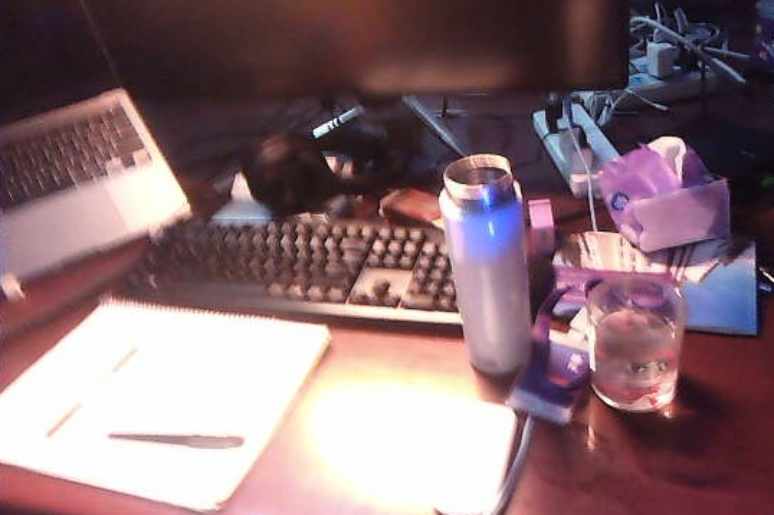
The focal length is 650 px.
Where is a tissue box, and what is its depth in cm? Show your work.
Location: (663, 199)
Endpoints: (606, 204), (725, 180)
Apparent size = sqrt((725 - 606)^2 + (204 - 180)^2) = 121 px
Physical size ≈ 13.5 cm
Distance from the camera = focal length * physical size / apparent size = 650 * 13.5 / 121 = 72.5 cm
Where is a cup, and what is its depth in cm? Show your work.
Location: (638, 310)
Endpoints: (636, 274), (636, 410)
Apparent size = 410 - 274 = 136 px
Physical size ≈ 11.5 cm
Distance from the camera = focal length * physical size / apparent size = 650 * 11.5 / 136 = 55.0 cm
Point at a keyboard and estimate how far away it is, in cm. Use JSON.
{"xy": [299, 266], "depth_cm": 74.6}
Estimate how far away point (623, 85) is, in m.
0.750
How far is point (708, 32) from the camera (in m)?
1.156
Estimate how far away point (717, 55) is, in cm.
108.3
